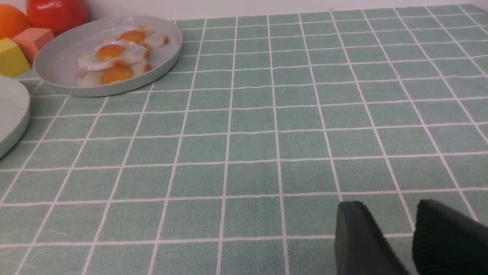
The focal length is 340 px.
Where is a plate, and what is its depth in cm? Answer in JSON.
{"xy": [56, 68], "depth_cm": 44.8}
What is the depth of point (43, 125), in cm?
37.4
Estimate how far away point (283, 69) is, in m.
0.43
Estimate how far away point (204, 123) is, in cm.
36.2
